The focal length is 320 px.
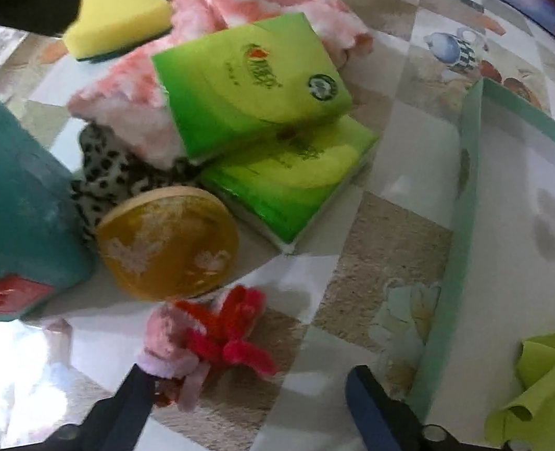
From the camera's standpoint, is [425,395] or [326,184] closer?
[425,395]

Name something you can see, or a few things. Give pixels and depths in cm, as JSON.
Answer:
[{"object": "stacked tissue packs", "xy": [268, 124], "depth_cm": 10.9}, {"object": "tray wall", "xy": [465, 240], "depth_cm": 11.1}, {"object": "pink-and-red fuzzy toy", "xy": [211, 337], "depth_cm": 10.7}, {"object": "golden round lid", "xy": [169, 243], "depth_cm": 10.5}]

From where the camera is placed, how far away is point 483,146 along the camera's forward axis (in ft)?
0.492

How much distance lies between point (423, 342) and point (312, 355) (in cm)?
4.9

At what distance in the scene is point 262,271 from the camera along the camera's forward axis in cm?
13.3

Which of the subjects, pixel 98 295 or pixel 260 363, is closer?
pixel 260 363

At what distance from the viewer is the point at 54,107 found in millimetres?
175

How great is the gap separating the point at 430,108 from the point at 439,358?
13.6cm

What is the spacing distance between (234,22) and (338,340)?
0.473 ft

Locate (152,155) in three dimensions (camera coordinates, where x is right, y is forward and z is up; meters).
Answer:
(-0.047, 0.115, 0.028)

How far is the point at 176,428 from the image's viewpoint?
10.9 cm

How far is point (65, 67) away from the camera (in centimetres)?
18.8

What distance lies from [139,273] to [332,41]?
13.1 cm

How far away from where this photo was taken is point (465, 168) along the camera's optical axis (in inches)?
5.25

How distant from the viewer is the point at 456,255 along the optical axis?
0.389 ft

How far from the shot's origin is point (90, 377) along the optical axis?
0.381ft

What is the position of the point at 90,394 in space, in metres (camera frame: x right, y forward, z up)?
(-0.086, 0.113, -0.075)
